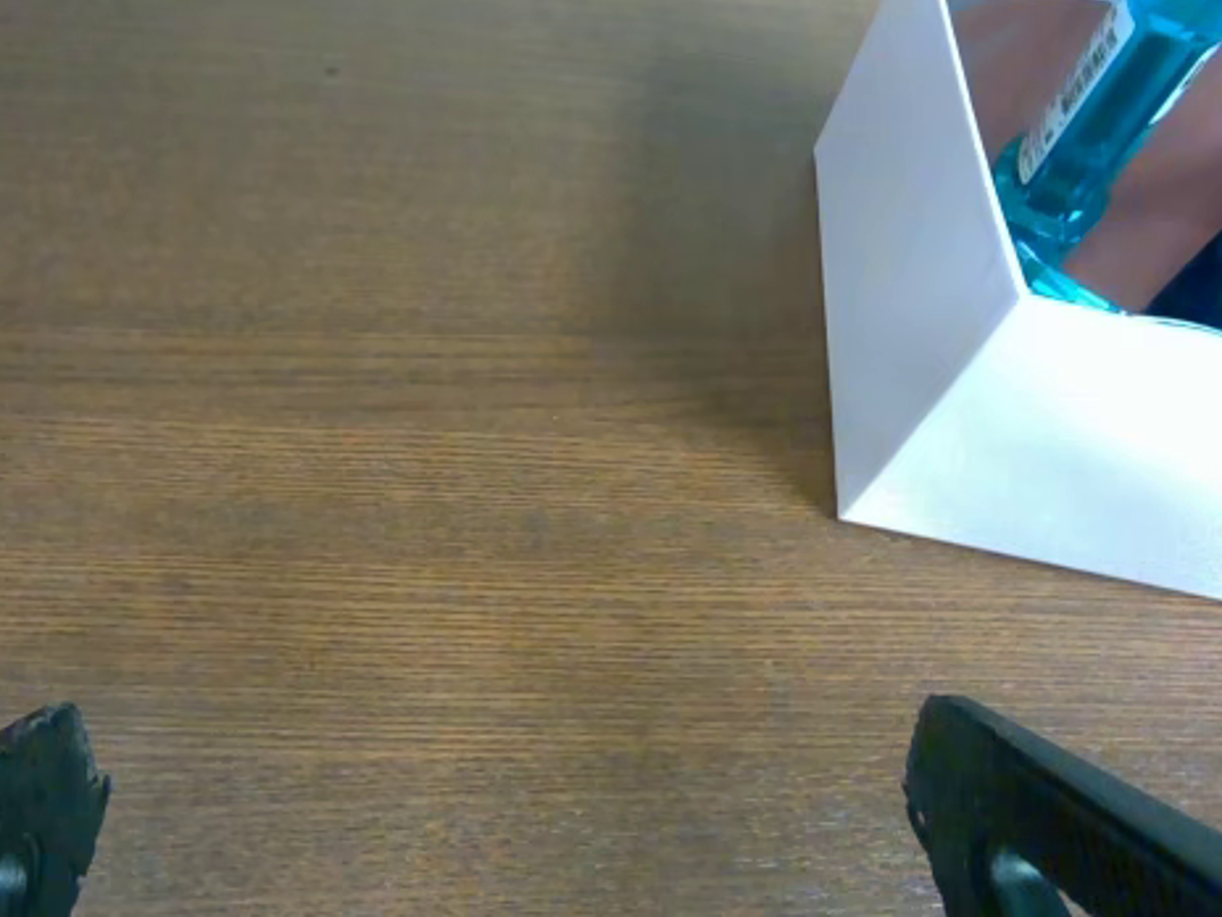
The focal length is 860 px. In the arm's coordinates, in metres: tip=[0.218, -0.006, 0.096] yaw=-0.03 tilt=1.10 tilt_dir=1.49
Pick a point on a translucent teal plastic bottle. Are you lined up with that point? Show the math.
Translucent teal plastic bottle: at (1181, 11)
Spot straight below the gripper: (456, 907)
Error right in the image ≈ 0.189 m
Error up in the image ≈ 0.212 m
Image right, in the arm's axes = (cos(yaw), sin(yaw)) = (cos(-0.03), sin(-0.03)) = (1.000, -0.030)
Image up, in the arm's axes = (-sin(yaw), cos(yaw)) = (0.030, 1.000)
Move = error right * image right + error up * image up = 0.189 * (1.000, -0.030) + 0.212 * (0.030, 1.000) = (0.195, 0.206) m
Target = tip + move = (0.218, -0.006) + (0.195, 0.206) = (0.413, 0.200) m
Length of the move = sqrt(0.195^2 + 0.206^2) = 0.284 m
Lined up (within 0.02 m)? 0.284 >= 0.02, so no
